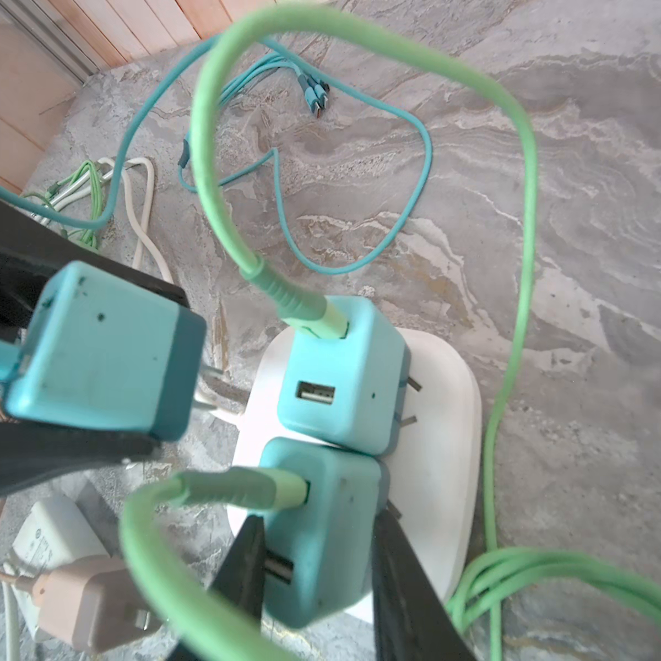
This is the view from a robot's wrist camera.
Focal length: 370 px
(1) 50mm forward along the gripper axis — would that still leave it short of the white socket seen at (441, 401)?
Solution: no
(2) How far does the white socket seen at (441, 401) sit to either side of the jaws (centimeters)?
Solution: right: 4.6cm
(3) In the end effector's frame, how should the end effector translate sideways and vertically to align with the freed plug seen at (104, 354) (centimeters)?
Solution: left: 5.4cm and up: 3.5cm
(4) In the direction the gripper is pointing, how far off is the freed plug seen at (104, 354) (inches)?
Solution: 1.0in
